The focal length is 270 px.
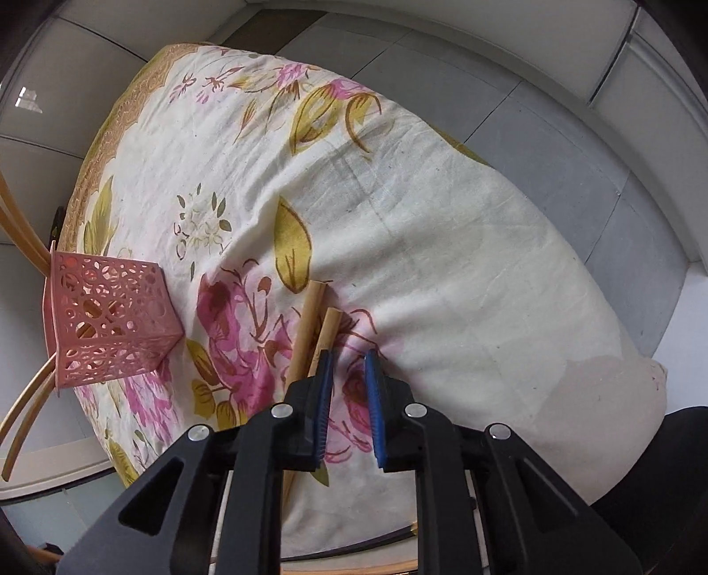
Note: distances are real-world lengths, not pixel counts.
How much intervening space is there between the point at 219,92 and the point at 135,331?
20.7cm

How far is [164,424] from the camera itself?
186 millimetres

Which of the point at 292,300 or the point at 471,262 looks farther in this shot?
the point at 292,300

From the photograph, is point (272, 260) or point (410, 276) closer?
point (410, 276)

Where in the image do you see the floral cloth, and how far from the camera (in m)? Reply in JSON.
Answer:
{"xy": [443, 221], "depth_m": 0.115}

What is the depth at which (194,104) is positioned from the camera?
0.600 feet

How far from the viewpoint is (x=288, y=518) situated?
0.143m

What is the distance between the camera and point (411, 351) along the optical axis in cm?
12.0

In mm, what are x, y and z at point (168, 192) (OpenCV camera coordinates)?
(-155, -86, 185)

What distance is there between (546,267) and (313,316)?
0.114 m

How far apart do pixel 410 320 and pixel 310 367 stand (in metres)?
0.055

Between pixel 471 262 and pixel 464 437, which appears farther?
pixel 471 262

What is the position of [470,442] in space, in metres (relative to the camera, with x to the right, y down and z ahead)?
(0.037, 0.046, 0.069)

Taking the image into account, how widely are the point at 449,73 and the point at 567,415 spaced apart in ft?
2.006

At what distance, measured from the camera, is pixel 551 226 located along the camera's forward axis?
0.101 metres

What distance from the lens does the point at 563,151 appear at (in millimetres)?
337

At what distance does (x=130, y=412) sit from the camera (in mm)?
210

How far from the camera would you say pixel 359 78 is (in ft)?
1.510
